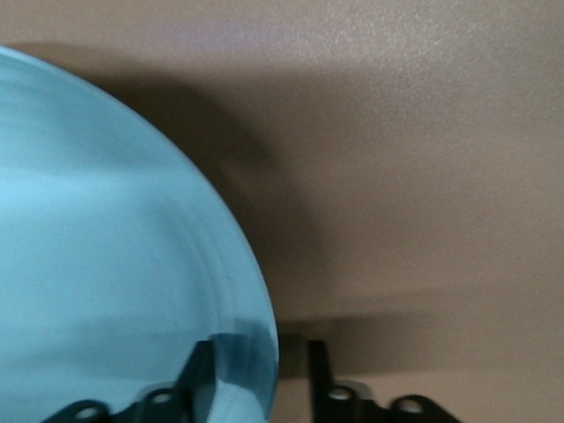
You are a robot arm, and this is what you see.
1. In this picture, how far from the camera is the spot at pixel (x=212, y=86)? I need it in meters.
Depth: 0.130 m.
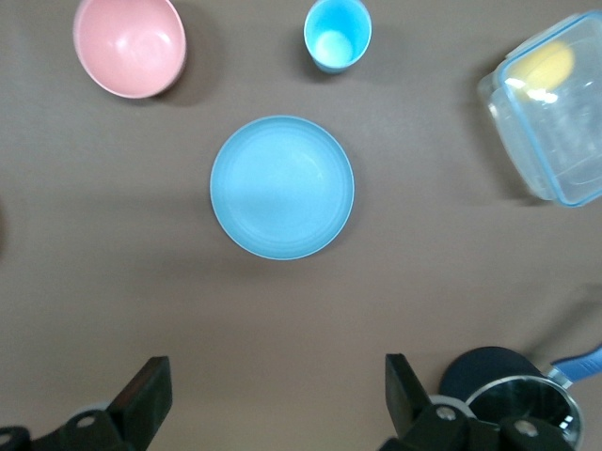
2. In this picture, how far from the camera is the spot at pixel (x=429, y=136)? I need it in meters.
Depth: 0.506 m.
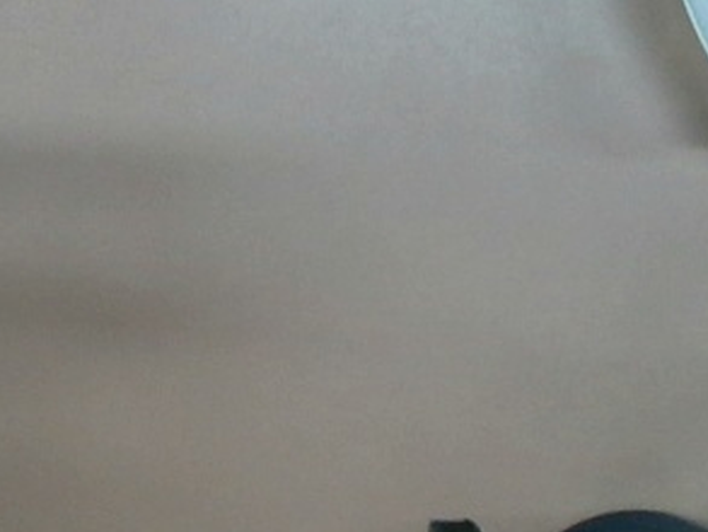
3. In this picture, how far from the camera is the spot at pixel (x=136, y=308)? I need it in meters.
Depth: 0.567 m.
